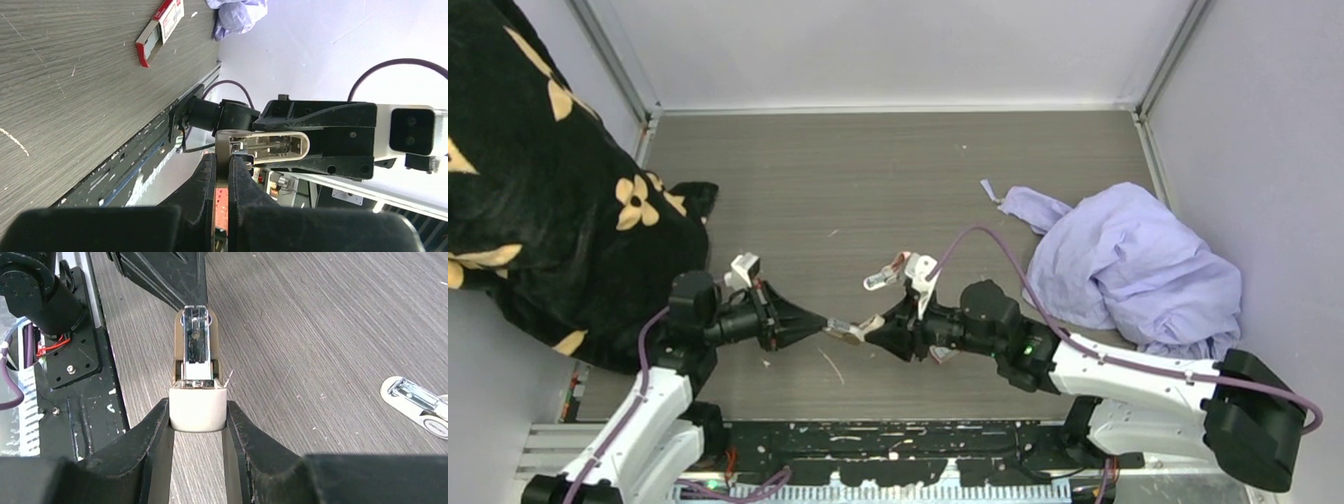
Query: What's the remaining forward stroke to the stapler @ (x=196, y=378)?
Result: about 0.7 inches
